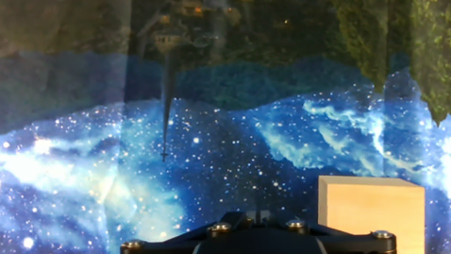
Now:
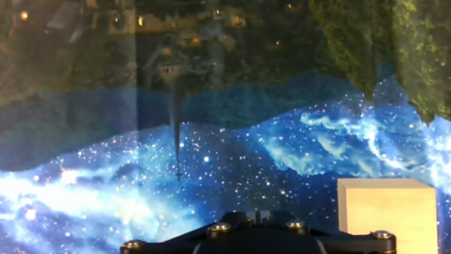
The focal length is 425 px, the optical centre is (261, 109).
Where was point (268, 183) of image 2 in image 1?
[260, 173]
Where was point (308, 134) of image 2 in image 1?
[309, 123]
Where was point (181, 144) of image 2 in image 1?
[170, 122]
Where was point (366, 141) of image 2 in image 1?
[371, 136]
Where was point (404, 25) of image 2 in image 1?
[422, 15]
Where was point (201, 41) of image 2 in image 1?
[204, 11]
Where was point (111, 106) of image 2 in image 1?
[98, 73]
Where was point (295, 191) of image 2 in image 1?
[289, 184]
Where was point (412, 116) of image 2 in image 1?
[423, 113]
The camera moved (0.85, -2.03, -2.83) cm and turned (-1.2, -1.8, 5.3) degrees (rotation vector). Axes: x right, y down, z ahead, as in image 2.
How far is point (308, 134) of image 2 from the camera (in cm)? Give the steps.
Same point in image 1: (309, 123)
Lens distortion: small
Corrected for the turn = (309, 123) rotated by (1.2, 1.8, -5.3) degrees = (323, 109)
Parallax in y = 109 − 134 = -25 px
Pixels from centre = 109 − 109 = 0 px
Depth = (focal length × move down − pixels from centre × move ahead) / parallax = (425 × (-2.03) − 0 × (-2.83)) / (-25) = (-862.75 − 0) / (-25) = -862.75 / (-25) = 34.5 cm
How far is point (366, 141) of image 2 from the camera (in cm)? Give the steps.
Same point in image 1: (371, 136)
Lens distortion: small
Corrected for the turn = (371, 136) rotated by (1.2, 1.8, -5.3) degrees = (387, 116)
Parallax in y = 116 − 141 = -25 px
Pixels from centre = 116 − 109 = 7 px
Depth = (focal length × move down − pixels from centre × move ahead) / parallax = (425 × (-2.03) − 7 × (-2.83)) / (-25) = (-862.75 − (-19.81)) / (-25) = -842.94 / (-25) = 33.7 cm
